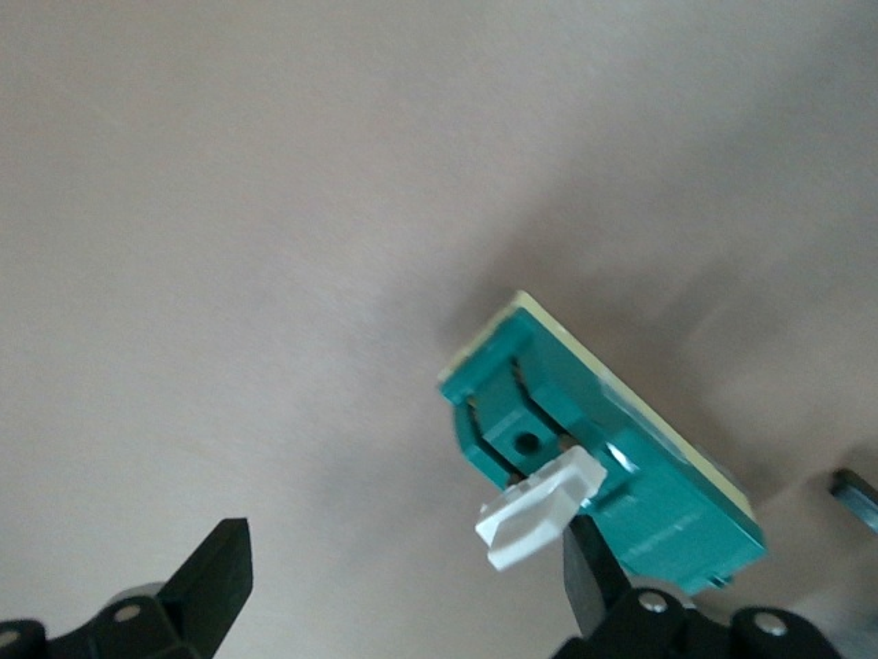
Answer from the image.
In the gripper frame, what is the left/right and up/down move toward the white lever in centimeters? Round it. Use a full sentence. The lateral and vertical move bringing the gripper in line with the white lever is 4cm right and 1cm up.
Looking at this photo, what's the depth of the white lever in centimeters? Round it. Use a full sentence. The distance between the lens and the white lever is 15cm.
